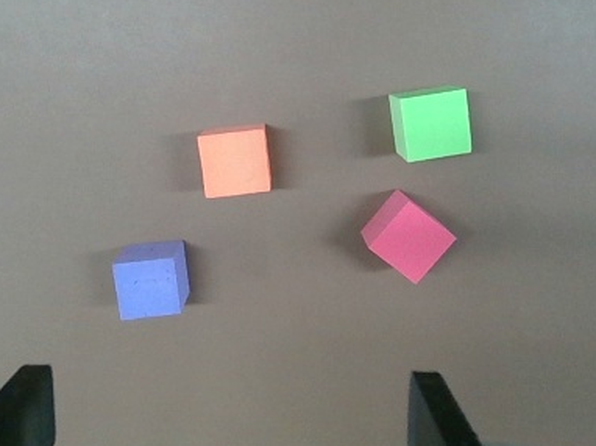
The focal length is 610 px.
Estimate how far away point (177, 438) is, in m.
0.689
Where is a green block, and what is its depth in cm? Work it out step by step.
Pixel: (429, 119)
Endpoints: (427, 89), (436, 158)
Apparent size = sqrt((436 - 427)^2 + (158 - 89)^2) = 70 px
True size ≈ 6.5 cm
Distance from the camera = focal length * true size / apparent size = 610 * 6.5 / 70 = 56.6 cm
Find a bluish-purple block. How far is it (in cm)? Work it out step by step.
Pixel: (149, 272)
Endpoints: (147, 243), (155, 316)
Apparent size = sqrt((155 - 147)^2 + (316 - 243)^2) = 73 px
True size ≈ 7.7 cm
Distance from the camera = focal length * true size / apparent size = 610 * 7.7 / 73 = 64.3 cm
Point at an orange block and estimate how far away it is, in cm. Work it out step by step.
Pixel: (231, 152)
Endpoints: (201, 164), (267, 157)
Apparent size = sqrt((267 - 201)^2 + (164 - 157)^2) = 66 px
True size ≈ 6.2 cm
Distance from the camera = focal length * true size / apparent size = 610 * 6.2 / 66 = 57.3 cm
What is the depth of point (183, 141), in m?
0.626
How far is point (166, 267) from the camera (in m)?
0.592
